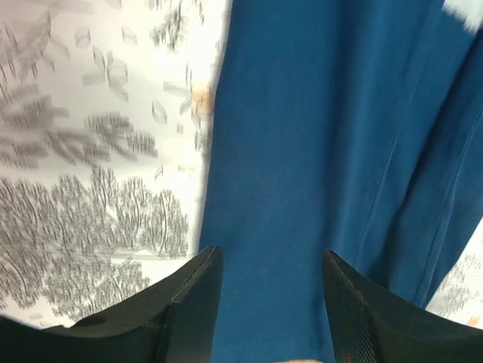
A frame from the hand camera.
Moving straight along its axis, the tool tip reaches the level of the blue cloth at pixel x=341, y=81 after 0.089 metres.
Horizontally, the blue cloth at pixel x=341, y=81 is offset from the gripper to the right.
